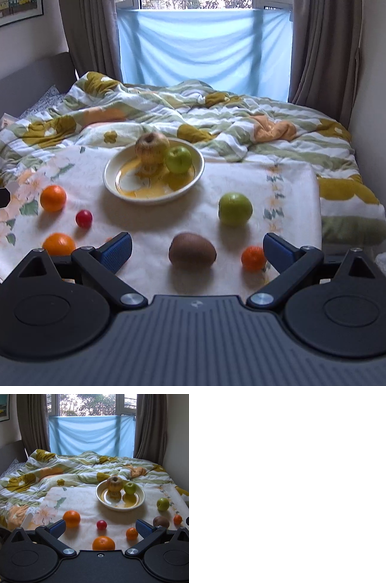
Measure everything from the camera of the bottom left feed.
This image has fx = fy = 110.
### Measure the red plum near <101, 524> to the small mandarin near <132, 533>, straight line. (Unit: m)
Approximately 0.093 meters.

### How far should the jaws open to grab the red plum near <101, 524>, in m?
Approximately 0.032 meters.

